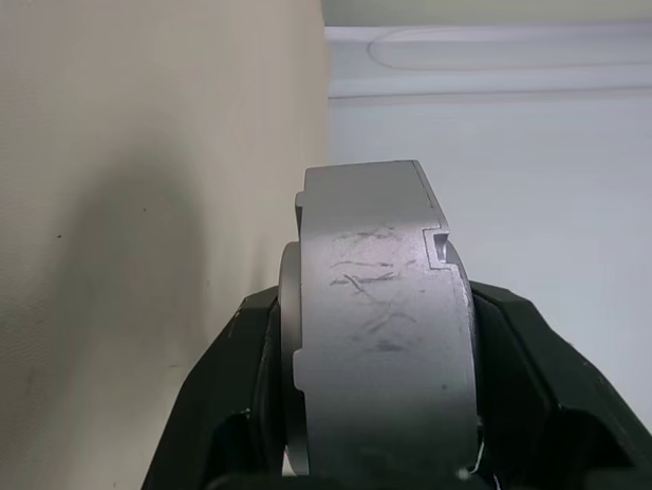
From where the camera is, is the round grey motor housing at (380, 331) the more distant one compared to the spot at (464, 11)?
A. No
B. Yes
A.
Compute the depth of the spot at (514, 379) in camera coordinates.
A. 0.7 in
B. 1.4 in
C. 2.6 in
C.
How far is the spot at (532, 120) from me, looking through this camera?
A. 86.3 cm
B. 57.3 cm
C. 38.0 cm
A.
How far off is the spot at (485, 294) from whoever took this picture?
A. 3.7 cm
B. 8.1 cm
B.
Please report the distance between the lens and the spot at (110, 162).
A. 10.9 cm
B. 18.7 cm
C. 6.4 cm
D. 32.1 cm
A.
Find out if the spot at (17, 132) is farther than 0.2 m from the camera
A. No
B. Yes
A.
